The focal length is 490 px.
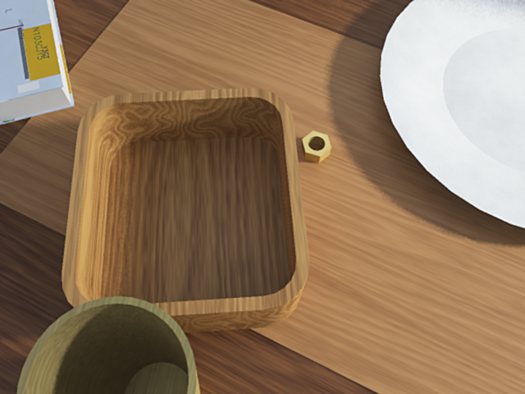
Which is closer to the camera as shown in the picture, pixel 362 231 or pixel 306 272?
pixel 306 272

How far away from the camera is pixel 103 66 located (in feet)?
1.297

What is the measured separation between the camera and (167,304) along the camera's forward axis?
261mm

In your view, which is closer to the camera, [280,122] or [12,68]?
[280,122]

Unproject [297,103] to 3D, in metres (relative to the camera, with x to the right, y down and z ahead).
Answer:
(0.027, -0.073, 0.382)

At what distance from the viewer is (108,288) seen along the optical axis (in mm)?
314

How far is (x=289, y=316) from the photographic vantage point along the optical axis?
31.1cm

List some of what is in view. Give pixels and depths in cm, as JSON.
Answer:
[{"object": "nut", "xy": [318, 140], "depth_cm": 36.2}]

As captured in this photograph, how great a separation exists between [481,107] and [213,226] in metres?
0.227

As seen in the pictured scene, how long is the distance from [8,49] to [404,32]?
1.020ft

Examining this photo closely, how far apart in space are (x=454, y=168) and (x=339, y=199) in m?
0.084

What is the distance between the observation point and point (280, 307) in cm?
26.6

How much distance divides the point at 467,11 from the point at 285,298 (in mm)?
305

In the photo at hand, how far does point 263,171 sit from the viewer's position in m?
0.352

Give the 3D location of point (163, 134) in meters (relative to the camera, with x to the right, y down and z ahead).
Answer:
(-0.072, -0.046, 0.353)

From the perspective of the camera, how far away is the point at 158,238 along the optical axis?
0.329 metres

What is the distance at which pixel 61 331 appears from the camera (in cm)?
19.9
